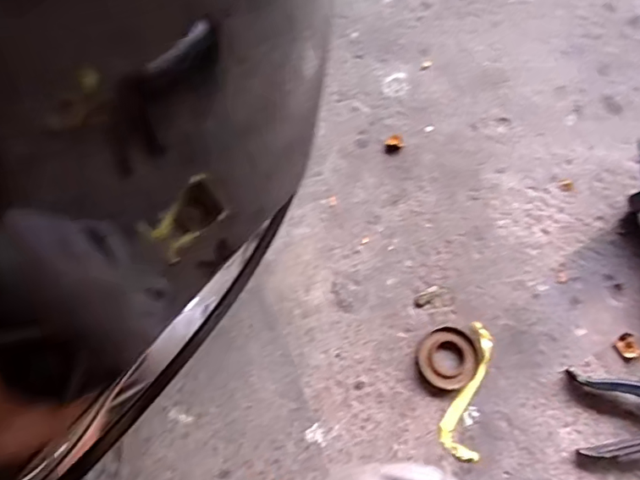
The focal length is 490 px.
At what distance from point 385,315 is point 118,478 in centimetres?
38.2

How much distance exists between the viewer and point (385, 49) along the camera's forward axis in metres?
0.726

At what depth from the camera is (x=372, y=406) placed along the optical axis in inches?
23.95

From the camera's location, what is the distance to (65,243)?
28.7cm

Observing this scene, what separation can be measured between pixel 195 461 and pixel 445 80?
61.9 centimetres

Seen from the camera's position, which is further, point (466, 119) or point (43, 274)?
point (466, 119)

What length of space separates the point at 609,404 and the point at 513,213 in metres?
0.266

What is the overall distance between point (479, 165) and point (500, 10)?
266 millimetres

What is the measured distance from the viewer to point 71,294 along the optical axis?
0.318 metres

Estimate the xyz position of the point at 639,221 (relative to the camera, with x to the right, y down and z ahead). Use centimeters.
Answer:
(42.4, -2.5, 65.0)

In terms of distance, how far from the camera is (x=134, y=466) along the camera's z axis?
1.953 feet

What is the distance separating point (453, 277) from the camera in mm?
649

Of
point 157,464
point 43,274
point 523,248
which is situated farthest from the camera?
point 523,248

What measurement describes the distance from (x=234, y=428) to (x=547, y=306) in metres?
0.430

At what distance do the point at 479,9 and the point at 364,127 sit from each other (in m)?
0.273

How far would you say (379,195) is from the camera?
2.221 ft

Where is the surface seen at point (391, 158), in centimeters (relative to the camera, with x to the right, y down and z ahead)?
(10.1, -11.5, 69.0)

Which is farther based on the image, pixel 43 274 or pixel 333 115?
pixel 333 115

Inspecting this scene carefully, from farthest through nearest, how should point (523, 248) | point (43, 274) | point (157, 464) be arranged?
point (523, 248)
point (157, 464)
point (43, 274)

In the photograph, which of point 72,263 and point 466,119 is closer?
point 72,263

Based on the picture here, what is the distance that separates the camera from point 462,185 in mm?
678

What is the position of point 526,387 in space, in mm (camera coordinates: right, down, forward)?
(259, 185, 617)

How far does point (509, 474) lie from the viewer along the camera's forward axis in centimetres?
59.2
